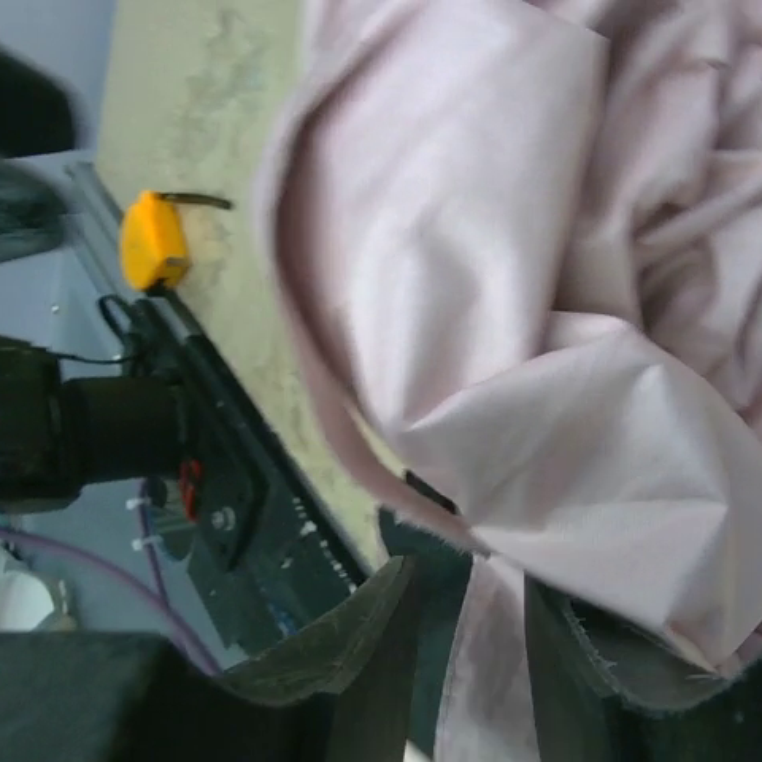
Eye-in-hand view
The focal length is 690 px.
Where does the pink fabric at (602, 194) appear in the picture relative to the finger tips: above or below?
above
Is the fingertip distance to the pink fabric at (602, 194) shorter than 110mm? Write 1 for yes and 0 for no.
1
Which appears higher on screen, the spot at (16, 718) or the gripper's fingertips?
the gripper's fingertips
